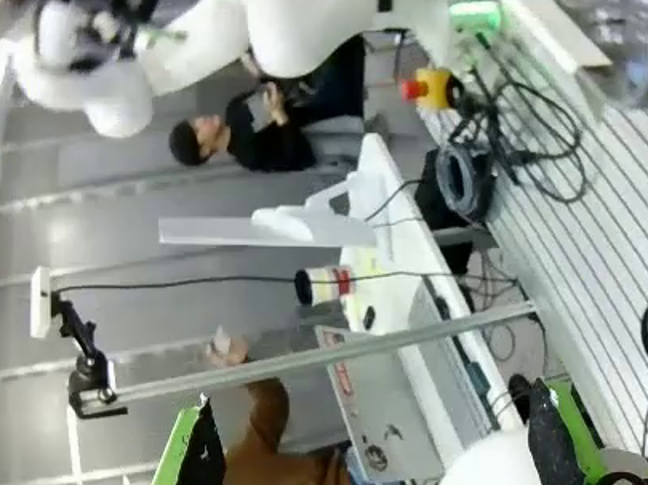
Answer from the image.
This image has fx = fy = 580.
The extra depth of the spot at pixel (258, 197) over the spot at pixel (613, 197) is two hundred eighty-five centimetres.
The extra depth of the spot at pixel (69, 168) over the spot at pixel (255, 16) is two hundred sixty-seven centimetres.
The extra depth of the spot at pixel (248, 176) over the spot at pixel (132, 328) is seventy-nine centimetres.
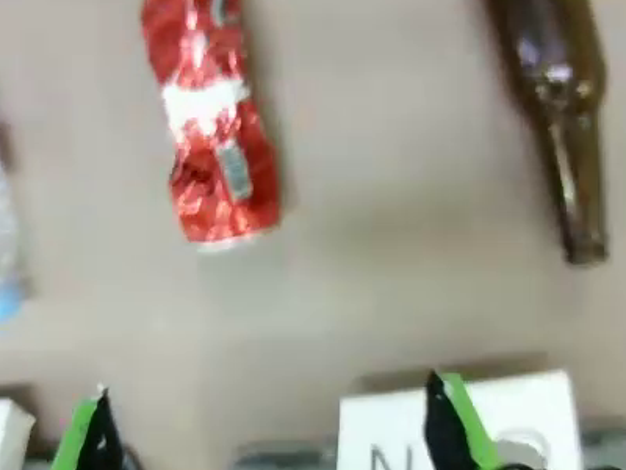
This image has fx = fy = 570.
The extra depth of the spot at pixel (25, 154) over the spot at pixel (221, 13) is seven centimetres.
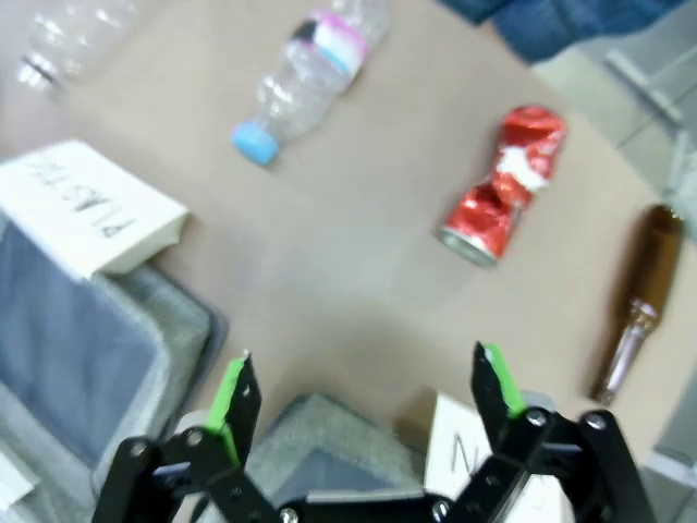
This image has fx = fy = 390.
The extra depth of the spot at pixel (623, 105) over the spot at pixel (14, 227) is one hundred nine centimetres.
